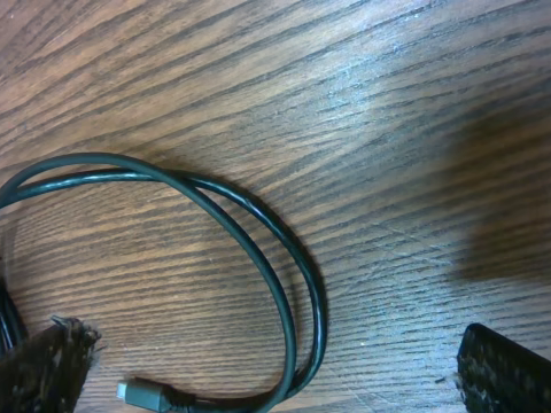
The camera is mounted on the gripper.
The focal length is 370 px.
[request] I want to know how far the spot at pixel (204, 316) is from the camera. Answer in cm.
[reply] Around 15.3 cm.
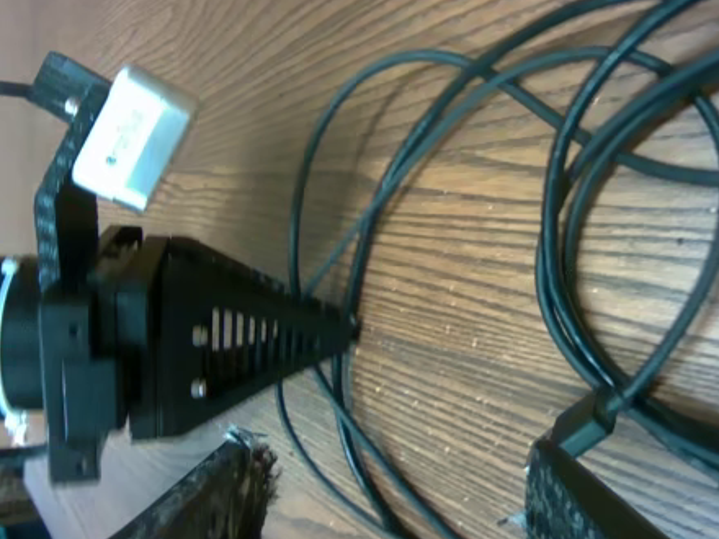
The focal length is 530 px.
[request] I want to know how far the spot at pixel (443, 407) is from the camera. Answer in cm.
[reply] Around 19.5 cm.
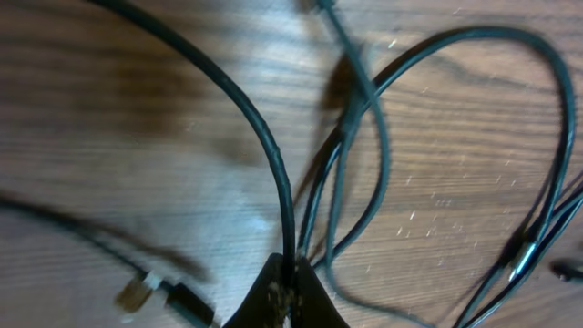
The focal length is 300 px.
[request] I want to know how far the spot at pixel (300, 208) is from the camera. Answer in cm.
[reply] Around 13.3 cm.
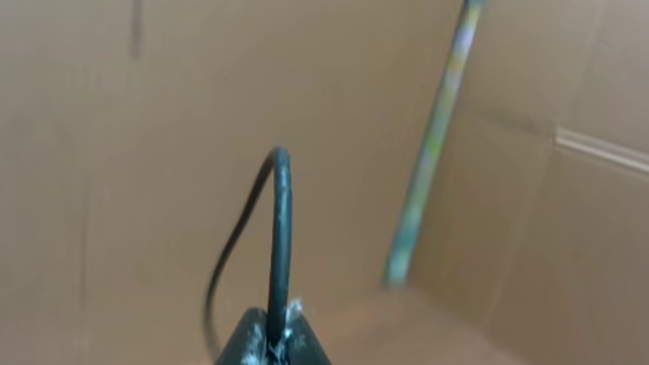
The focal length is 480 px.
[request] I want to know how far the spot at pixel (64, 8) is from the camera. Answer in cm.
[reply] Around 43.0 cm.
